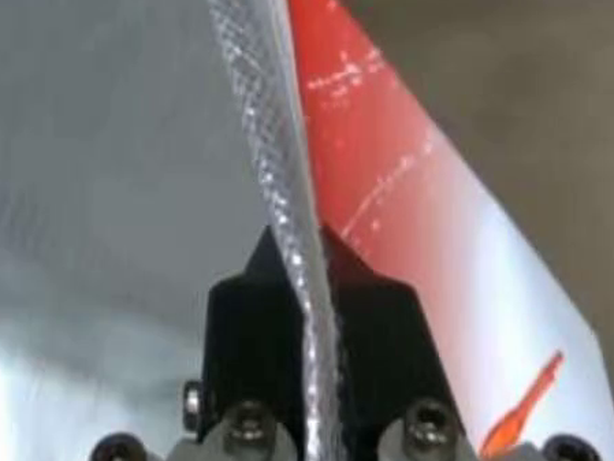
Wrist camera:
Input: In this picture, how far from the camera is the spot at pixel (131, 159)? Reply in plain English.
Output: Roughly 185mm.
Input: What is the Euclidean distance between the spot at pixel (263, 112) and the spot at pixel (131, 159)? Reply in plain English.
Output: Close to 80mm.
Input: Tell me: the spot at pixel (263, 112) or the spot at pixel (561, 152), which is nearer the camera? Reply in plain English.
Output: the spot at pixel (263, 112)
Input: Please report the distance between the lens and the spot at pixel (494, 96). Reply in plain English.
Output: Close to 656mm.
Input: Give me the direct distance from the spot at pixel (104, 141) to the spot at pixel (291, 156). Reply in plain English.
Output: Approximately 86mm.
